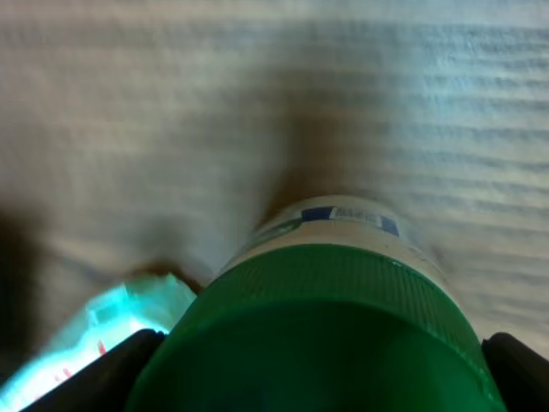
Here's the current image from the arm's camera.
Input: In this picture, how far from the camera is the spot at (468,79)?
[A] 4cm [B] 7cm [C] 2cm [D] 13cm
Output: [D] 13cm
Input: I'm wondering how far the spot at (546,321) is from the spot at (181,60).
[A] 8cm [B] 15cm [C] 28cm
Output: [B] 15cm
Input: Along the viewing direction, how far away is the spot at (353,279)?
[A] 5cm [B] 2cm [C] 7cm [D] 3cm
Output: [C] 7cm
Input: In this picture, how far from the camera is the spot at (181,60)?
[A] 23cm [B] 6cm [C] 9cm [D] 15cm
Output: [D] 15cm
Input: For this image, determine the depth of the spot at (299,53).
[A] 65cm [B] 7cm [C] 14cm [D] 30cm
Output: [C] 14cm
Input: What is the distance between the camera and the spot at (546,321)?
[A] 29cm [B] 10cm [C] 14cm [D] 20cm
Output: [C] 14cm
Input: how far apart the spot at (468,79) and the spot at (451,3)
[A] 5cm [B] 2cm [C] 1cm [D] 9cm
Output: [B] 2cm
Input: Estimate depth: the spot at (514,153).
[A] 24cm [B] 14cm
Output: [B] 14cm
